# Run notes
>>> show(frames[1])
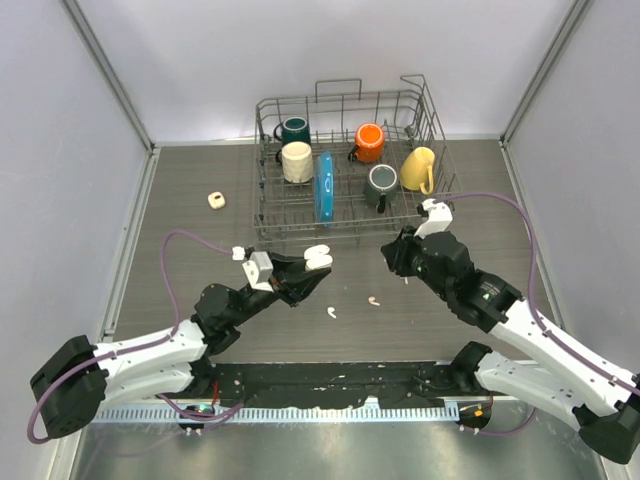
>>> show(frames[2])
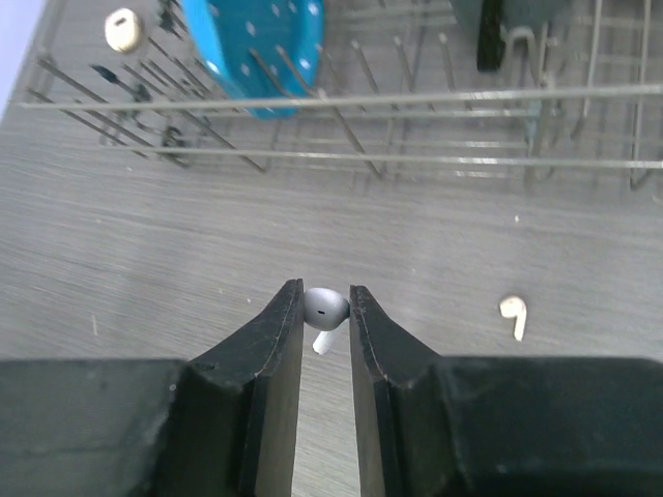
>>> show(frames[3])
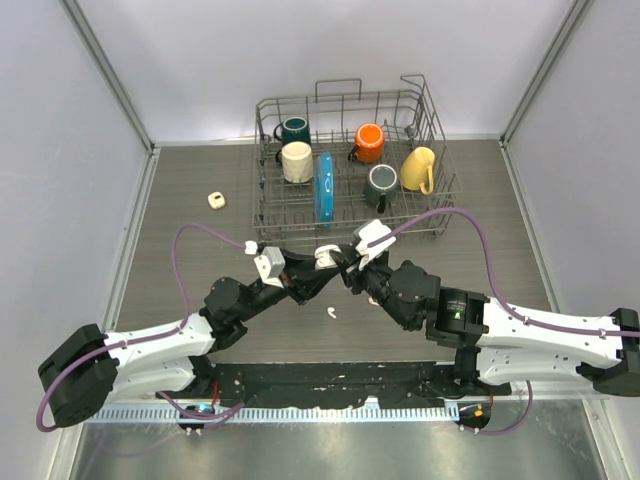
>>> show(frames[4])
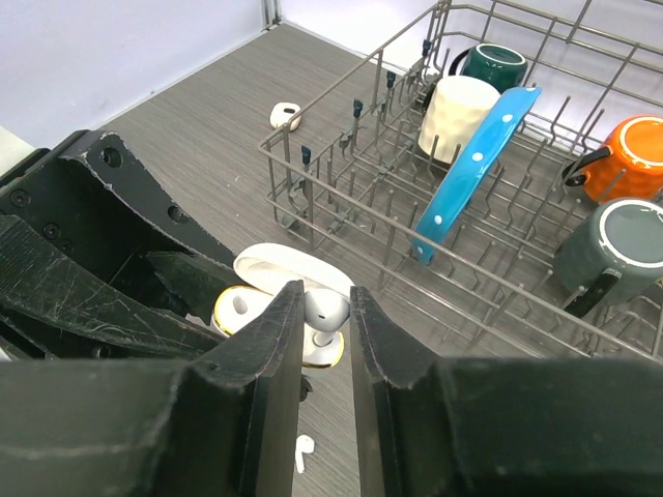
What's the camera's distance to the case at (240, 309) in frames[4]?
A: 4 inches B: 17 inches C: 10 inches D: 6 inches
D: 6 inches
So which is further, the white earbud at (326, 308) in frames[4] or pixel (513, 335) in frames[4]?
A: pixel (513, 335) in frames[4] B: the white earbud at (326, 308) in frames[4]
A: pixel (513, 335) in frames[4]
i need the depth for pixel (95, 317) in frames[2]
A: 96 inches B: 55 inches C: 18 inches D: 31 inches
C: 18 inches
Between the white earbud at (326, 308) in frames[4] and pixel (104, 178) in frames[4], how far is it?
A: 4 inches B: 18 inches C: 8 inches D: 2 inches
A: 4 inches
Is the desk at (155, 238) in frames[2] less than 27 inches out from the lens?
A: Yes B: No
A: Yes
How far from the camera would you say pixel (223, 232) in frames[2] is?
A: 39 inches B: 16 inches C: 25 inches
B: 16 inches
